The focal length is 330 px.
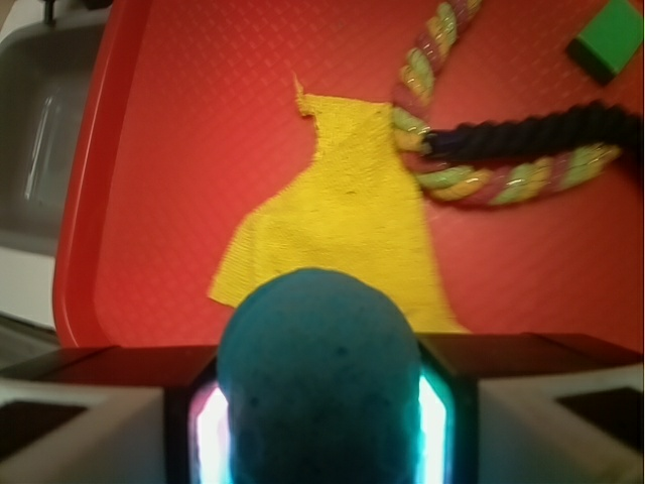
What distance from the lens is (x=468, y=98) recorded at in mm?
172

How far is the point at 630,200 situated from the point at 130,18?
1.036 ft

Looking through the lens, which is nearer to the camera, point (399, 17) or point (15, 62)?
point (399, 17)

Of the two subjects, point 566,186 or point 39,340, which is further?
point 39,340

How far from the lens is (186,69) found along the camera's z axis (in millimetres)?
207

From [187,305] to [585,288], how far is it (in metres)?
0.215

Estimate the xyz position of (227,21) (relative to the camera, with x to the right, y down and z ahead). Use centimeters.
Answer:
(-5.0, -14.3, 20.3)

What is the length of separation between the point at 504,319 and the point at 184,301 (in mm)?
176

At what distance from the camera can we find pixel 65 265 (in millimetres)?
201

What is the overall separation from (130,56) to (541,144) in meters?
0.248

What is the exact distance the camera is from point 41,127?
23.2cm

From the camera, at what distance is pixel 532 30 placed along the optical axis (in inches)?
6.56

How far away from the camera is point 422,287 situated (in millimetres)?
161

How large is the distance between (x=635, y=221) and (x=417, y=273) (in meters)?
0.117

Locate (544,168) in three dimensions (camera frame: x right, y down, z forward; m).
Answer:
(0.113, -0.037, 0.151)

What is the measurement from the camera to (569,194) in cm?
15.9

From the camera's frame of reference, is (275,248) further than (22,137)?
No

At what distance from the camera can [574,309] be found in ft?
0.514

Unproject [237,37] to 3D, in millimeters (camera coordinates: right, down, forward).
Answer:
(-43, -130, 201)

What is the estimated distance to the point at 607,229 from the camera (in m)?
0.155

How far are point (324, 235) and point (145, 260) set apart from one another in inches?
4.53
